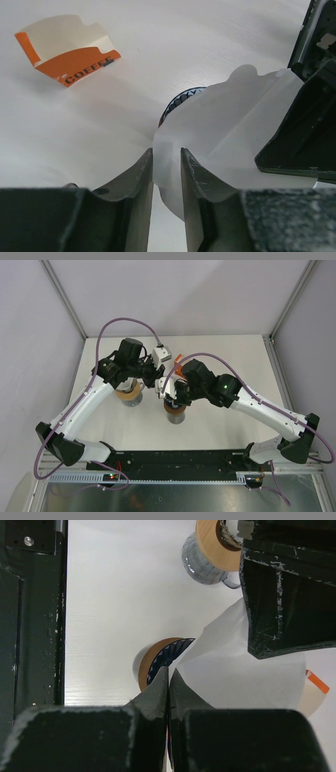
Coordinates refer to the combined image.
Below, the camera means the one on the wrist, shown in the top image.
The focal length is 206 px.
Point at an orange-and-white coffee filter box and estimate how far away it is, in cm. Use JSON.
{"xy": [68, 50], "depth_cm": 30.1}
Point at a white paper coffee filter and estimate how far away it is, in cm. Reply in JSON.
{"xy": [226, 136], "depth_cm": 19.2}
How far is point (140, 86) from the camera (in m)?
0.42
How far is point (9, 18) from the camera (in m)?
0.42
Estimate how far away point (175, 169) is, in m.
0.18
